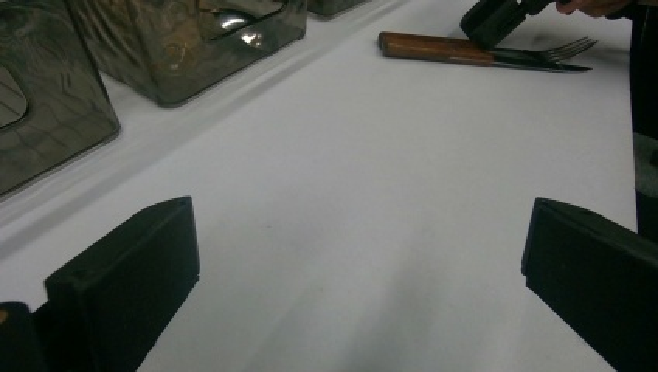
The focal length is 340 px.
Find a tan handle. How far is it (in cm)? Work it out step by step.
Location: (402, 45)
Endpoints: (380, 43), (491, 55)
Apparent size = √((491 - 380)² + (55 - 43)²) = 112 px
True size ≈ 10.0 cm
Depth = focal length × true size / apparent size = 340 × 10.0 / 112 = 30.4 cm
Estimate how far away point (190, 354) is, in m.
0.124
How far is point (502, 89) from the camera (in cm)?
28.0
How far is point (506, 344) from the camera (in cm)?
14.0
